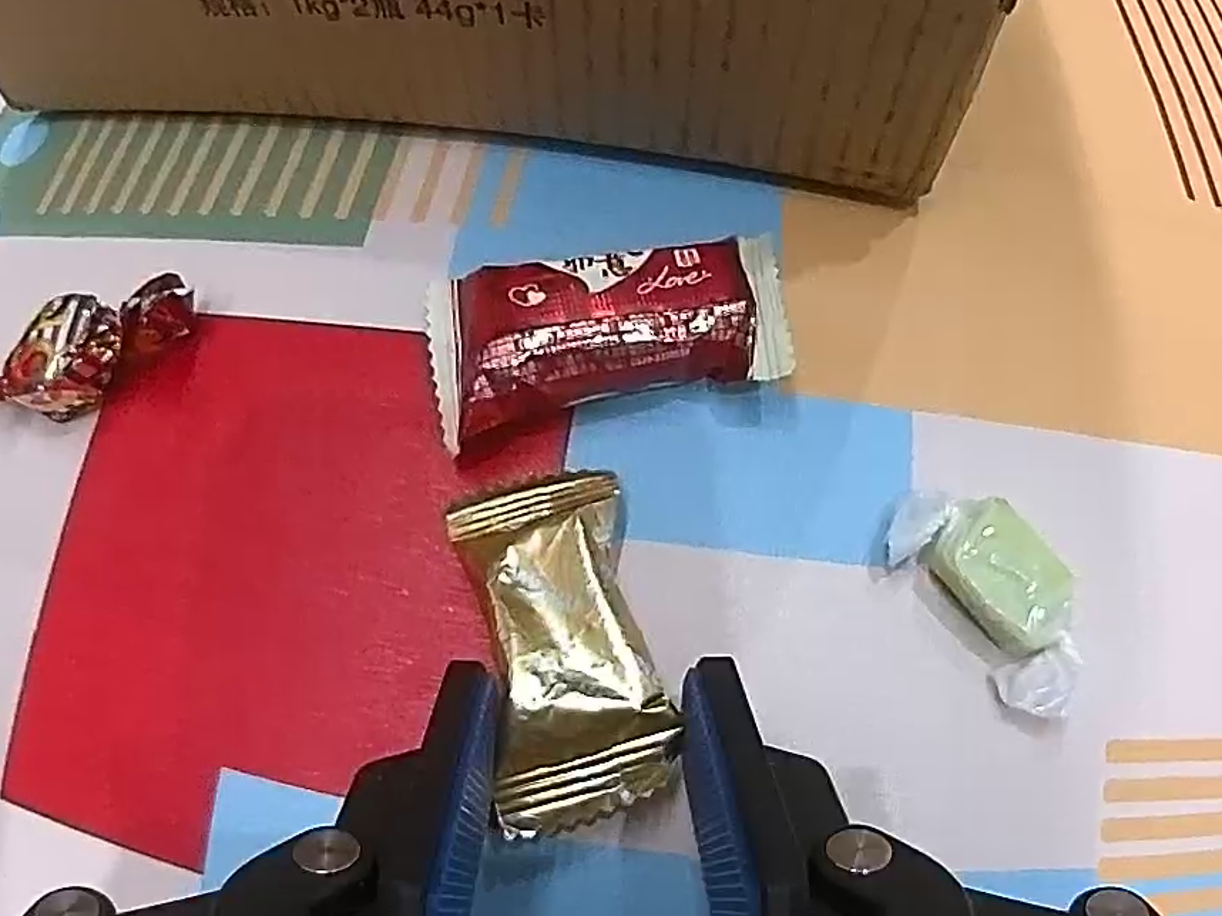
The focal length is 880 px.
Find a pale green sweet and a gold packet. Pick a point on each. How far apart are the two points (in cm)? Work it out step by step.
Pale green sweet: at (999, 570), depth ≈ 13.2 cm
Gold packet: at (587, 744), depth ≈ 12.2 cm
Gap across the image ≈ 7.1 cm
Depth gap = 13.2 - 12.2 = 1.0 cm
Total distance = sqrt(gap across the image^2 + depth gap^2) = sqrt(7.1^2 + 1.0^2) = 7.2 cm
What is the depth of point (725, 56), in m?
0.143
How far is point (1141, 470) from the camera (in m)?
0.148
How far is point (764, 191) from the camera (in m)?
0.174
